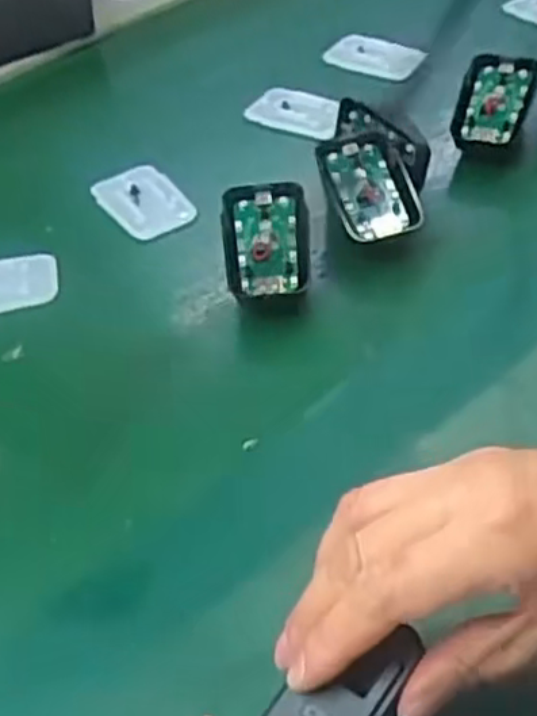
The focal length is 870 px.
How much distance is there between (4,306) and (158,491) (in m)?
0.16

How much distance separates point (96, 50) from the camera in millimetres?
670

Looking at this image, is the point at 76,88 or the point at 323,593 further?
the point at 76,88

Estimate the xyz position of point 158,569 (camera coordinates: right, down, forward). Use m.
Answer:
(-0.044, 0.085, 0.344)

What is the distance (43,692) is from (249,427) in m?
0.15

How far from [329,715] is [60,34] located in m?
0.56

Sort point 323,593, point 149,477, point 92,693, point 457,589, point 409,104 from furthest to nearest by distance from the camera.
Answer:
point 409,104, point 149,477, point 92,693, point 323,593, point 457,589

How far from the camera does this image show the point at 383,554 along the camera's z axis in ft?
0.81

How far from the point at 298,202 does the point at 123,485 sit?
0.587 feet

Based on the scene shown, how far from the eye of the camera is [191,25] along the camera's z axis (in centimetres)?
69.0

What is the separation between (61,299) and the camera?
1.581 feet

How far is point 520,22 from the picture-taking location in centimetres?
67.3

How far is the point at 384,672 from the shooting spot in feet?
0.86

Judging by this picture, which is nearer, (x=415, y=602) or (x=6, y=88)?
(x=415, y=602)

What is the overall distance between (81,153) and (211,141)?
97 mm

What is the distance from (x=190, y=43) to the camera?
675mm

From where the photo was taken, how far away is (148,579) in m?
0.34

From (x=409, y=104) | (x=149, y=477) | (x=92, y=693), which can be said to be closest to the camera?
(x=92, y=693)

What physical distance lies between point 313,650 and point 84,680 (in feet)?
0.33

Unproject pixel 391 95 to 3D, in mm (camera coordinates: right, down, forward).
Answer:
(88, -184, 634)

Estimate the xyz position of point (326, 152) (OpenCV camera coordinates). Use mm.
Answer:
(33, -113, 494)

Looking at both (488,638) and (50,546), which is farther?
(50,546)

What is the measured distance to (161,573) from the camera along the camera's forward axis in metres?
0.34
